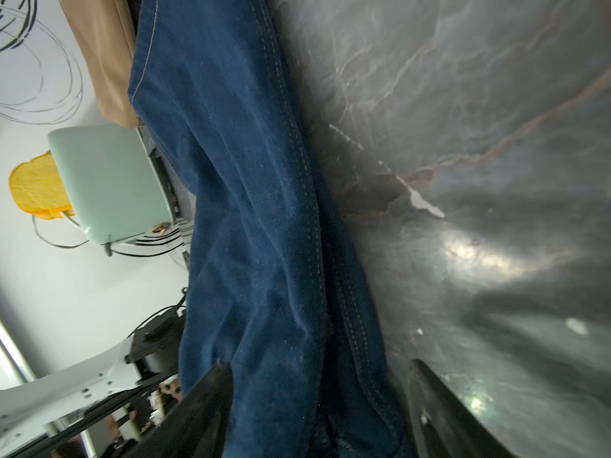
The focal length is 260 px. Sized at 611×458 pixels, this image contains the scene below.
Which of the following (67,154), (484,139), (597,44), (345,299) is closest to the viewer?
(597,44)

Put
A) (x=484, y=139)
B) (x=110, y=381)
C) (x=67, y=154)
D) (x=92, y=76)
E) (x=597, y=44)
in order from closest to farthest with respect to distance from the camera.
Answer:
(x=597, y=44), (x=484, y=139), (x=92, y=76), (x=110, y=381), (x=67, y=154)

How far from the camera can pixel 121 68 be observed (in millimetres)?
330

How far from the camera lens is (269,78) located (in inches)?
5.04

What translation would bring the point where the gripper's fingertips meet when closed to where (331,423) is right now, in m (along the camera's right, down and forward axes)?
(0.010, 0.058, 0.058)

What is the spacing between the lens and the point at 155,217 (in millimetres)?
570

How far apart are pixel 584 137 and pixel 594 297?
3.9cm

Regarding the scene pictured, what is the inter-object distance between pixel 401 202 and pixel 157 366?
48.9 centimetres

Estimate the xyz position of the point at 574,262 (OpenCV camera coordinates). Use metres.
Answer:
(0.073, 0.008, 0.065)

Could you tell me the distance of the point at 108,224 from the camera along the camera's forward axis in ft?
1.724

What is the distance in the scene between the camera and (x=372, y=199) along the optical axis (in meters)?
0.117

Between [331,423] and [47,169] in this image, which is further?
[47,169]

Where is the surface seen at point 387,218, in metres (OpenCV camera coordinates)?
(0.037, -0.004, 0.113)

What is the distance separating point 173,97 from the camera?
0.220 m

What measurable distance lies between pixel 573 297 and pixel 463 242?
0.102ft

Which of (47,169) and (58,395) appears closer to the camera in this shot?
(58,395)

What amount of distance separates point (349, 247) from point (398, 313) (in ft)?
0.130

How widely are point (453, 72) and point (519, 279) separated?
6.3 centimetres

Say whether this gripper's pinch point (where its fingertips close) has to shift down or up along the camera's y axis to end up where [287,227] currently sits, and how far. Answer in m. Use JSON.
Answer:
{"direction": "up", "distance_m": 0.051}

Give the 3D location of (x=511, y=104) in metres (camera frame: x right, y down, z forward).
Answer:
(0.056, -0.032, 0.066)

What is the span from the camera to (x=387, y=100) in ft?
0.314

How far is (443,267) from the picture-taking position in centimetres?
9.8

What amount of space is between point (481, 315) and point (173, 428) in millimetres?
102

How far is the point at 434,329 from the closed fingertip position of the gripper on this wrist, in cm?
5.4

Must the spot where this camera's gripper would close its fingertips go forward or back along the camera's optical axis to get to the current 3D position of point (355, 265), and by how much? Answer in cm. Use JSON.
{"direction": "forward", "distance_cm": 4.3}

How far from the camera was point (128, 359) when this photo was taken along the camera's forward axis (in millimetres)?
413
